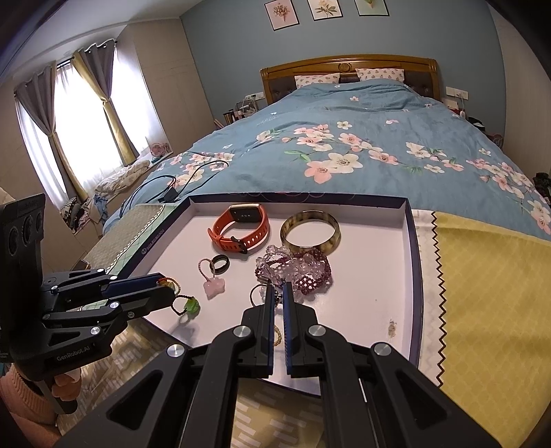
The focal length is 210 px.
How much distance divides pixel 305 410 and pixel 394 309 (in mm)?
100

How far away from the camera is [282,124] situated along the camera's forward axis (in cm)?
77.3

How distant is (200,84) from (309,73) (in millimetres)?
1549

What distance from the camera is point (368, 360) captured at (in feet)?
0.212

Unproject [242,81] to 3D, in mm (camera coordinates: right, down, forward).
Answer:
(-413, -1894, 2019)

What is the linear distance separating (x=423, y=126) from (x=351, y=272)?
952 mm

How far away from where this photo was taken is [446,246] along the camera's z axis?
0.163 metres

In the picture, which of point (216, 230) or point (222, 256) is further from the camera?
point (216, 230)

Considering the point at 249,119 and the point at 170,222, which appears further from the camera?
the point at 249,119

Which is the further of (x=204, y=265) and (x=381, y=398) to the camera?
(x=204, y=265)

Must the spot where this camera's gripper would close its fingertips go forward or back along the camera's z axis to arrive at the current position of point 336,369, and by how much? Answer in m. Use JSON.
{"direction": "back", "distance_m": 0.071}

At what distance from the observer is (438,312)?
12.5 centimetres

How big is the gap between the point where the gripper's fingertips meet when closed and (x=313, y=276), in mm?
49

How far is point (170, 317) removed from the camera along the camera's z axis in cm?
18.4

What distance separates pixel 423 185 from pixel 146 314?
0.499m

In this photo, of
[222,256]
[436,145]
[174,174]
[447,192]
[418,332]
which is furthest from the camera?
[174,174]

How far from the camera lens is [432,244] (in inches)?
6.79

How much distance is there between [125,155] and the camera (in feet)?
6.163

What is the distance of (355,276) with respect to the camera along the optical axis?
0.570 ft

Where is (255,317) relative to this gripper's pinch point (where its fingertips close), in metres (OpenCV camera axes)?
(-0.011, -0.001, -0.038)

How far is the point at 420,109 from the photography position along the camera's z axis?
0.913 meters

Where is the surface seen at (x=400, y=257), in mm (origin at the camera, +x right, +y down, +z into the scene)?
(117, 18, 174)

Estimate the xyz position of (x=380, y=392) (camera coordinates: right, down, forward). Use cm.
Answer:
(3.4, 5.1, 5.0)

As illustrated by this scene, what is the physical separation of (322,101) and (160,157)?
1946mm

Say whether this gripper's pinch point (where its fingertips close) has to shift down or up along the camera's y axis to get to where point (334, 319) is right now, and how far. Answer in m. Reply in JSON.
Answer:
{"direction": "down", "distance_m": 0.026}

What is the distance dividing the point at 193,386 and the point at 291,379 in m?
0.085

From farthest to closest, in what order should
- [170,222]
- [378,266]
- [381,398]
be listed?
[170,222] > [378,266] > [381,398]
